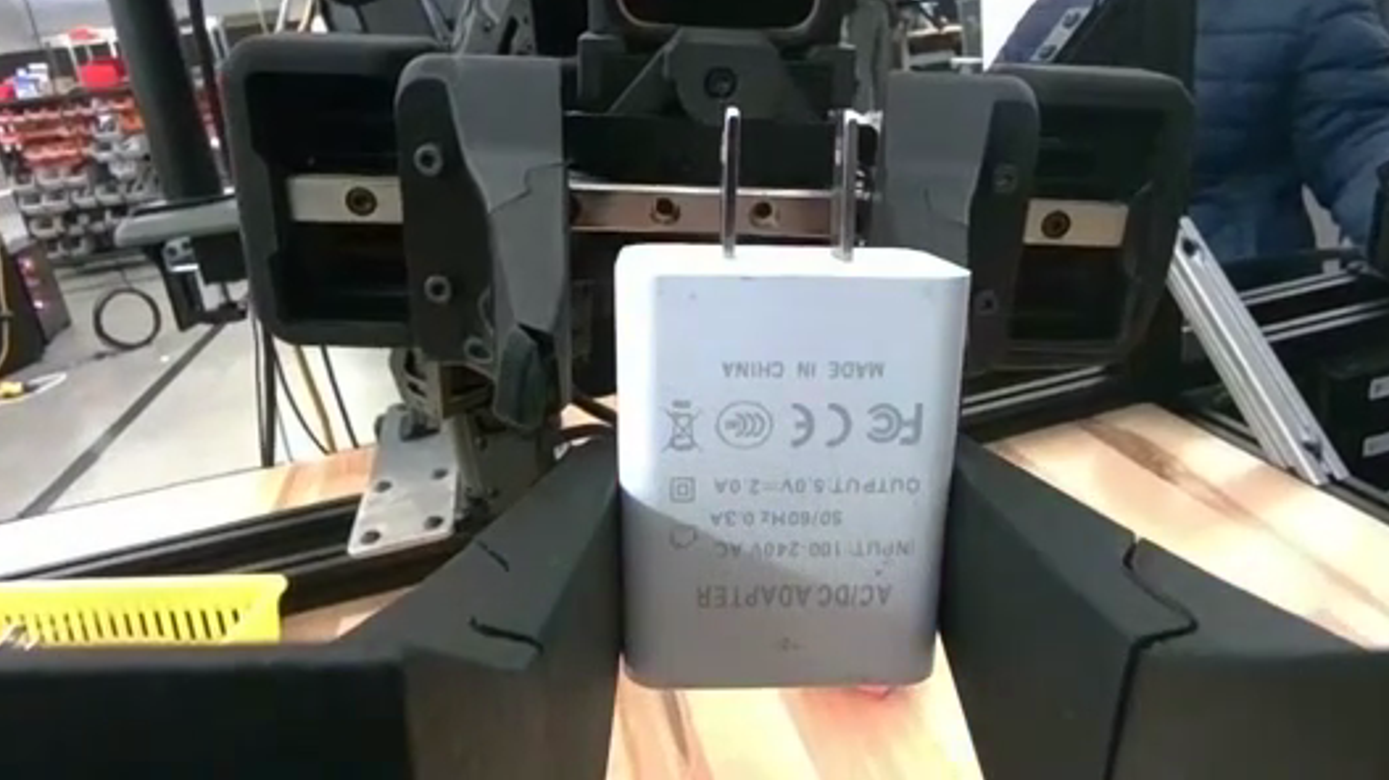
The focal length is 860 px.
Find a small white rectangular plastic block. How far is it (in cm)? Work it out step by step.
Pixel: (789, 346)
Edges: (620, 466), (950, 466)
Span in pixels = 950 - 620 = 330 px
Physical span ≈ 3.3 cm
Distance from the camera = focal length · physical span / span in pixels = 860 · 3.3 / 330 = 8.6 cm
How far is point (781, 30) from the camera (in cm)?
18.1
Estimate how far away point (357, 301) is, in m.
0.18
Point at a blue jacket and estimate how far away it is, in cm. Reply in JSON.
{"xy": [1305, 88], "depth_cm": 105.1}
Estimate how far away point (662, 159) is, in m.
0.17
